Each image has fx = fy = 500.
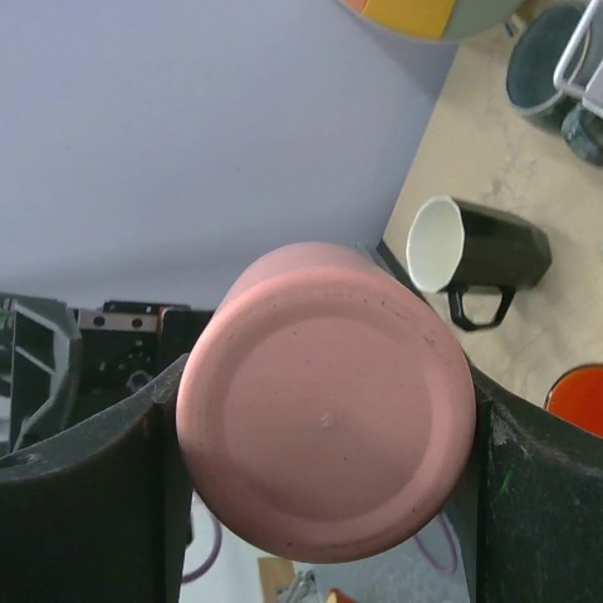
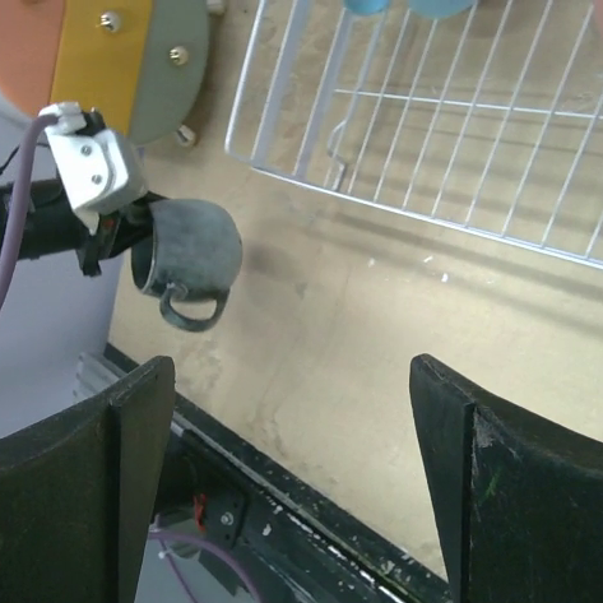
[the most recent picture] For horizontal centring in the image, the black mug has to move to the right.
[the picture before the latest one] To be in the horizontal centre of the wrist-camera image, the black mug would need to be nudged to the left.
